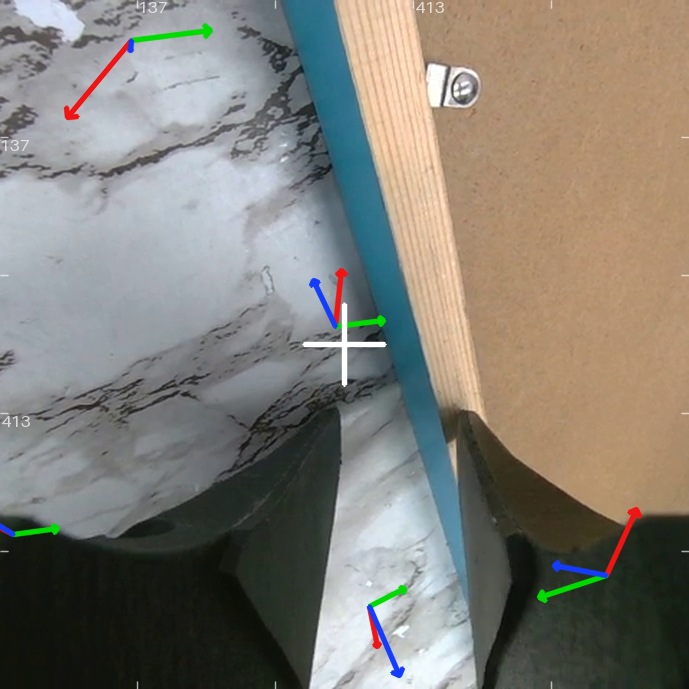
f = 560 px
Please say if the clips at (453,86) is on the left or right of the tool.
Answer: right
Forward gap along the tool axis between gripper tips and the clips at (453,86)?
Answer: 35 mm
